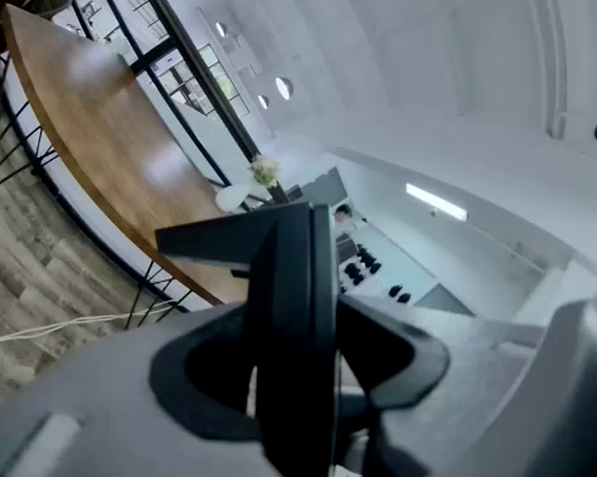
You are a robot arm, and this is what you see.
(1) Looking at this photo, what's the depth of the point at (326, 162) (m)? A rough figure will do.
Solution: 4.28m
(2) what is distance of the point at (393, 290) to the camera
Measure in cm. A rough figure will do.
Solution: 336cm
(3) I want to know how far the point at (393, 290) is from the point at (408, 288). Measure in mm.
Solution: 399mm
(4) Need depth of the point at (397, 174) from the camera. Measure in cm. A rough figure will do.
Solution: 221cm
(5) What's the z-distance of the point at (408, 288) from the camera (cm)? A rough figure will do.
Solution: 347cm
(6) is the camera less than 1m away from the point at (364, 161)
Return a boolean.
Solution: false
